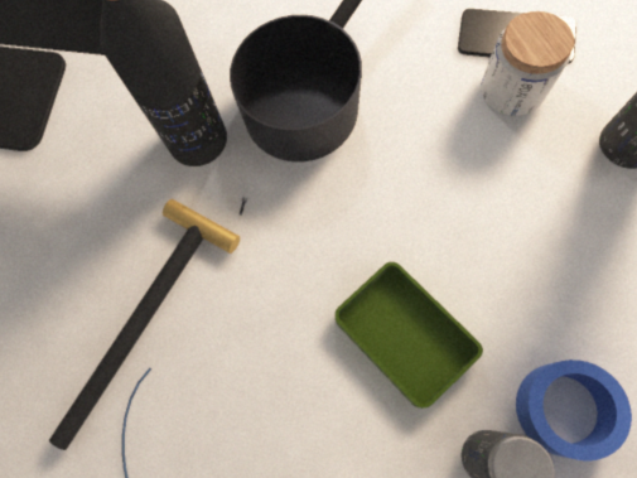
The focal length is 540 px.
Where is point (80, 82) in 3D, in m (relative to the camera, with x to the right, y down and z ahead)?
(-0.367, -0.241, 0.820)

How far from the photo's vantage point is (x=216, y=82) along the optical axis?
31.80 inches

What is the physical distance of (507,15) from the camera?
0.807m

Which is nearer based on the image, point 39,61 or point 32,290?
point 32,290

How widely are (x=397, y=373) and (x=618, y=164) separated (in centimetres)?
39.6

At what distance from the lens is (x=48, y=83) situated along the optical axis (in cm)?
81.0

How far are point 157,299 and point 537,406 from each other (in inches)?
18.42

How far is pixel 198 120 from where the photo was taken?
671 mm

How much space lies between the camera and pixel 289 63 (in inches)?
31.76

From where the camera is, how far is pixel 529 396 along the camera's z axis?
2.001ft

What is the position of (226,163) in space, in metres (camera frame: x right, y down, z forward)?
(-0.131, -0.107, 0.767)

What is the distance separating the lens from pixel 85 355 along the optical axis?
69.2 centimetres

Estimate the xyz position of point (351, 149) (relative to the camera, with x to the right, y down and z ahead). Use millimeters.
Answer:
(45, -125, 764)

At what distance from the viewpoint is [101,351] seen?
27.26 inches

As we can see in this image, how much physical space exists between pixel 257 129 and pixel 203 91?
0.086 metres

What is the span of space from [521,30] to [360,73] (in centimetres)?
19.9

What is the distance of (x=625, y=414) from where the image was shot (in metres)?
0.600

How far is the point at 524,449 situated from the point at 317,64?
57.0 cm

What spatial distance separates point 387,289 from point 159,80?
0.369 m
